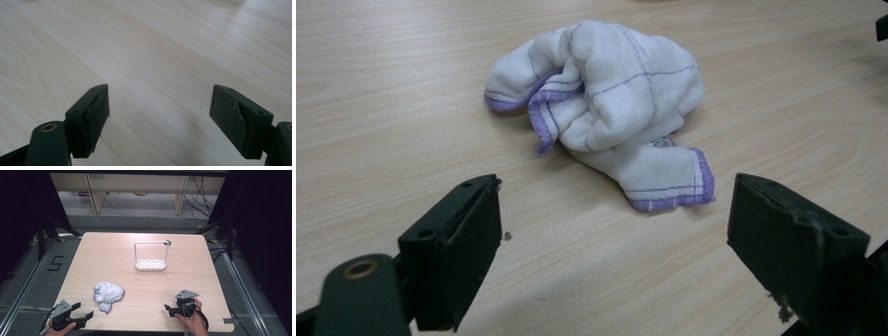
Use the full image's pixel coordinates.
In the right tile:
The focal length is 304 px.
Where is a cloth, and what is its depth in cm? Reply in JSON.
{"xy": [610, 105], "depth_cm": 15.2}
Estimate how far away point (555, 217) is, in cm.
15.5
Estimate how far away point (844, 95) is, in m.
0.28
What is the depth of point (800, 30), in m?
0.36
